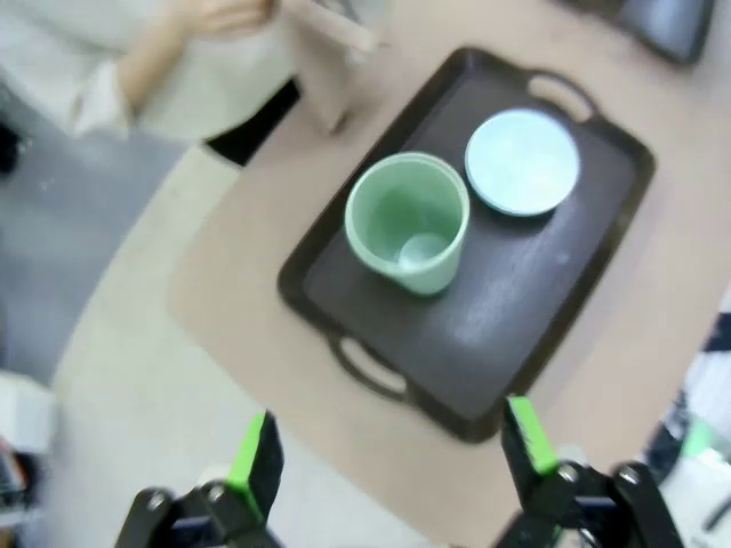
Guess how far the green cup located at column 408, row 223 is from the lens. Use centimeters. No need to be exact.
approximately 40 cm
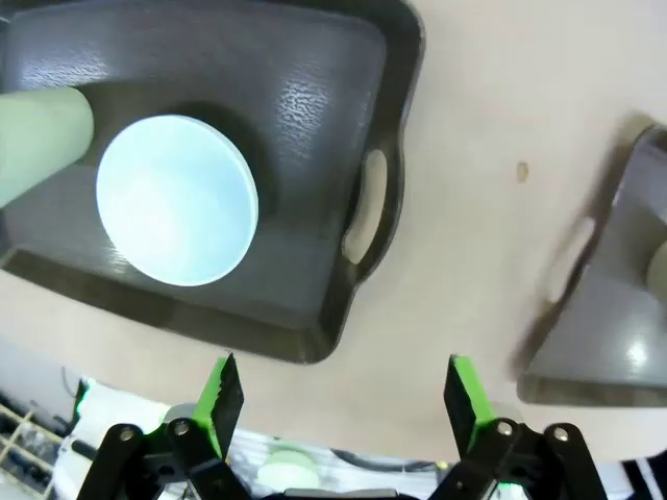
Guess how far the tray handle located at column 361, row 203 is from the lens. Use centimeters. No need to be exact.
approximately 26 cm
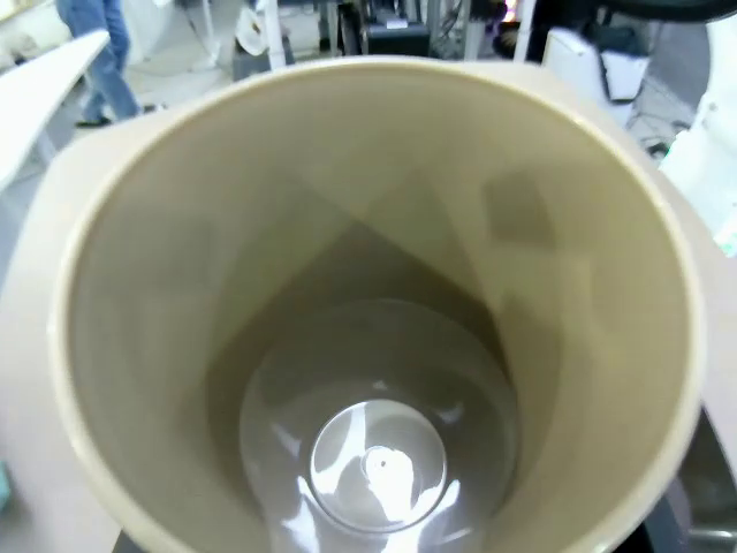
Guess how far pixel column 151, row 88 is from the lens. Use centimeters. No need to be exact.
approximately 234 cm
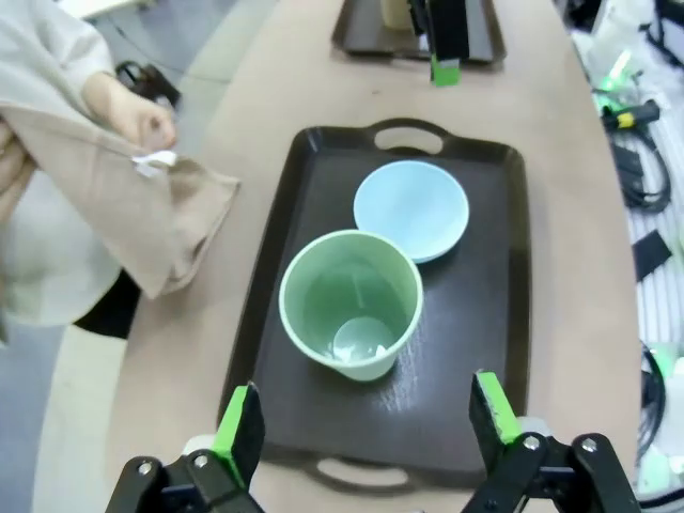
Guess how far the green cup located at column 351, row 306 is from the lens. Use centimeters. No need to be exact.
approximately 35 cm
